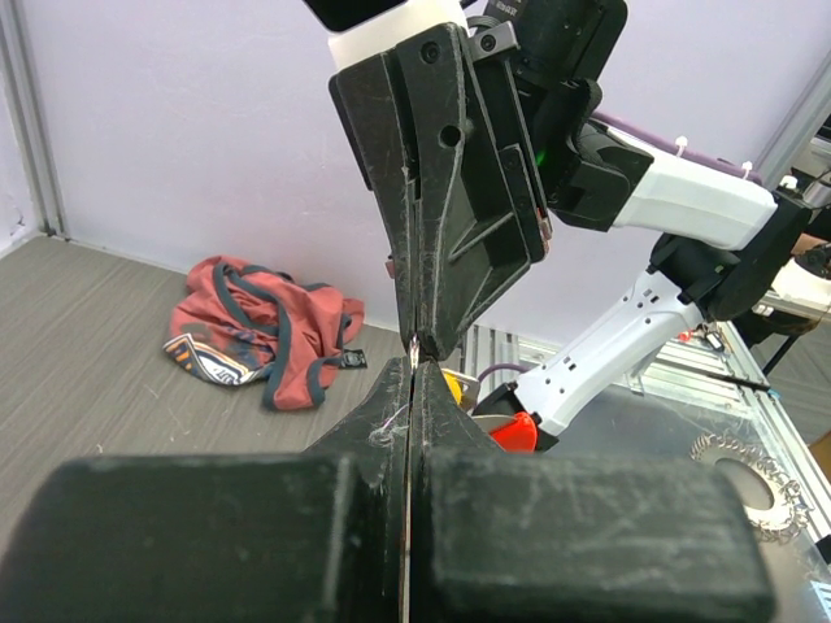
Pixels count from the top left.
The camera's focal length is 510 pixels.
Give your best guess for how wide the large red cloth at x=247, y=325 is. -> 0.231 metres.
